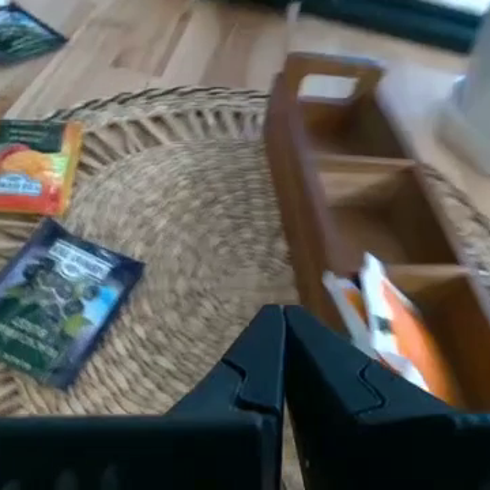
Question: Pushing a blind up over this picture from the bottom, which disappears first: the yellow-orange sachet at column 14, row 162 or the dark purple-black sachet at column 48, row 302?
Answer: the dark purple-black sachet

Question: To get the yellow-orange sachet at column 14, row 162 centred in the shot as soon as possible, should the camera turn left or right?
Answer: left

